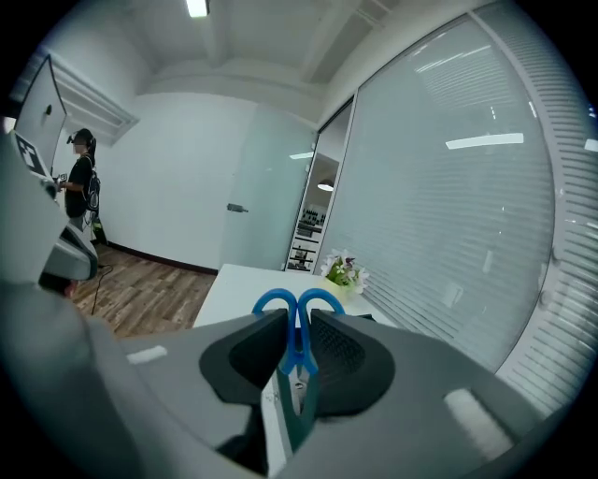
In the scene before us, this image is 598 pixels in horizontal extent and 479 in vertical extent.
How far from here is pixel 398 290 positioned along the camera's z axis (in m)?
0.465

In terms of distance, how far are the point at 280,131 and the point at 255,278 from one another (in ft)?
6.230

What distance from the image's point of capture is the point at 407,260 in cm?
45.6

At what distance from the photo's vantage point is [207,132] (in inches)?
52.73

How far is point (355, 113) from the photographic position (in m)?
0.932

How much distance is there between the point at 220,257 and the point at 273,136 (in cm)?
170.7

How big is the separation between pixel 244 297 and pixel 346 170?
1.028m

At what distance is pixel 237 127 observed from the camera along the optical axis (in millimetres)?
1420

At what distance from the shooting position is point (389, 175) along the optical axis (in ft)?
1.943

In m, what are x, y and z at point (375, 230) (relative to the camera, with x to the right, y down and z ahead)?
(0.369, -0.041, 0.642)

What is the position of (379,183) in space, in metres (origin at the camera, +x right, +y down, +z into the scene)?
(0.415, -0.285, 0.648)

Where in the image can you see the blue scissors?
(296, 348)

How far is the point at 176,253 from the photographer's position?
1.536 metres

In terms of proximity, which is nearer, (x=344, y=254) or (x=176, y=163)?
(x=344, y=254)

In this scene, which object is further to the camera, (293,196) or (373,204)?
(293,196)

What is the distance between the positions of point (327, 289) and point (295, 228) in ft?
5.184

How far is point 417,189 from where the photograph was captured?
0.450 m

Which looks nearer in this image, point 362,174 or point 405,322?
point 405,322
